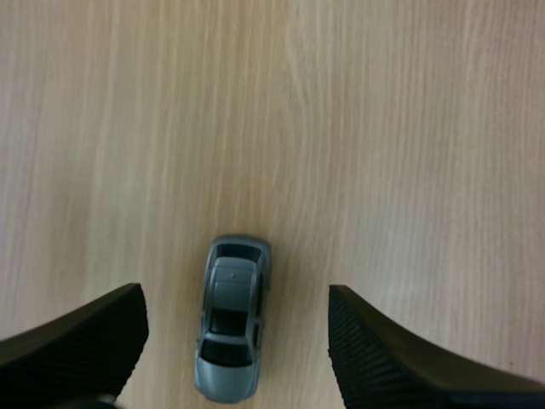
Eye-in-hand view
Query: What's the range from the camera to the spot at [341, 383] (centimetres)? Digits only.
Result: 9.8
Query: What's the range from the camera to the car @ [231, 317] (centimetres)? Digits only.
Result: 12.4
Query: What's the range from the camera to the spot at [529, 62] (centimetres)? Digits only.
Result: 15.3
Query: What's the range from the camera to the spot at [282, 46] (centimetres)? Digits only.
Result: 14.9
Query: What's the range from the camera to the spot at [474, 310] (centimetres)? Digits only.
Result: 15.0
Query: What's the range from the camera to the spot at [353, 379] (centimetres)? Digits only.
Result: 8.9
